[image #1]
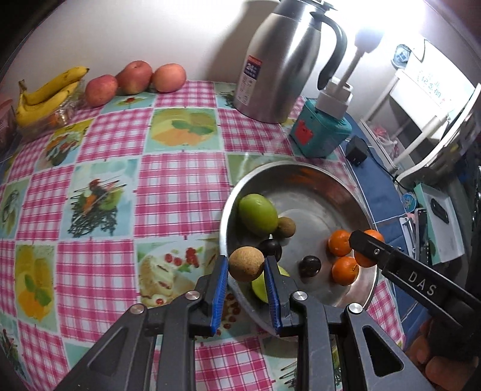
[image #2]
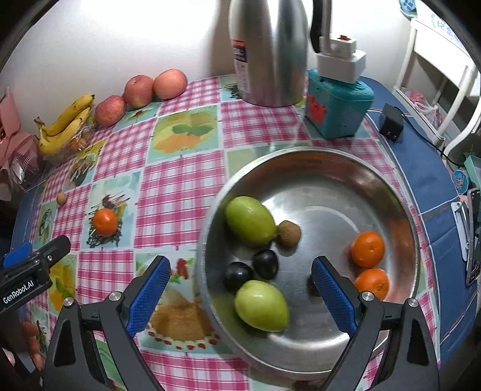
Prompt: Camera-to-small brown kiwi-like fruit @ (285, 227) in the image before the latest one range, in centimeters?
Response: Close to 21.2 cm.

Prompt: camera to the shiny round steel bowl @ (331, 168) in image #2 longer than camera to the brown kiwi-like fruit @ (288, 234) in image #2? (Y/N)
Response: Y

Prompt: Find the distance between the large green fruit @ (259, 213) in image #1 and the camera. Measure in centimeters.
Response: I'd say 19.5 cm.

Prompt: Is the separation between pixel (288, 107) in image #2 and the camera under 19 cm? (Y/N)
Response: N

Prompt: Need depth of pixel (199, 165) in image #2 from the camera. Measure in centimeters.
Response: It's about 23.6 cm away.

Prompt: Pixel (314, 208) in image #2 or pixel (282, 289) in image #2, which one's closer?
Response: Pixel (282, 289) in image #2, by the look of it.

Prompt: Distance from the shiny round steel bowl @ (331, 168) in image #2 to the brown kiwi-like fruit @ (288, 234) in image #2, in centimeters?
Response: approx 9.8 cm

